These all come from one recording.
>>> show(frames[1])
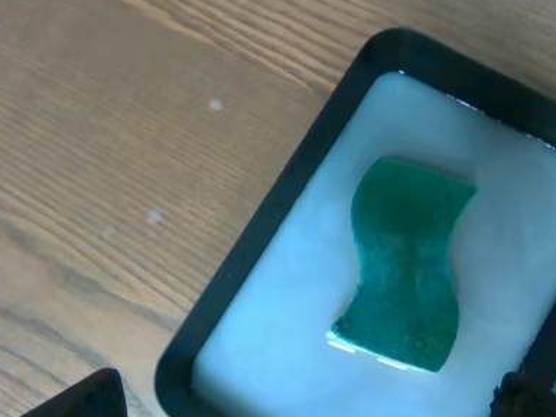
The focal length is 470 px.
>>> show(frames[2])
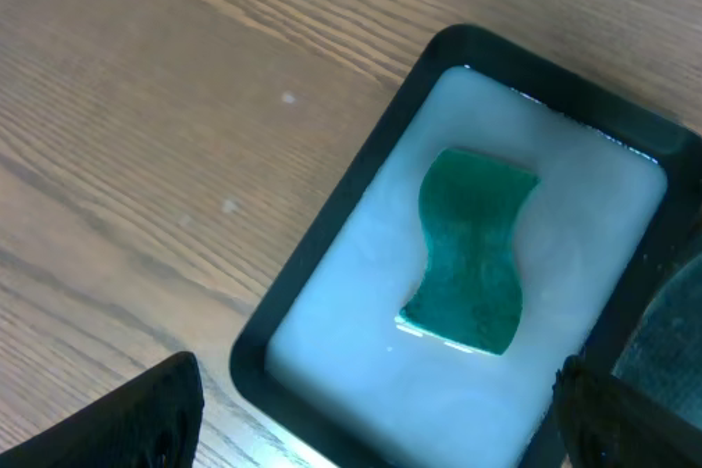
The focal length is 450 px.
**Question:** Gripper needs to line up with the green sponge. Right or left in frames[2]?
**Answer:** right

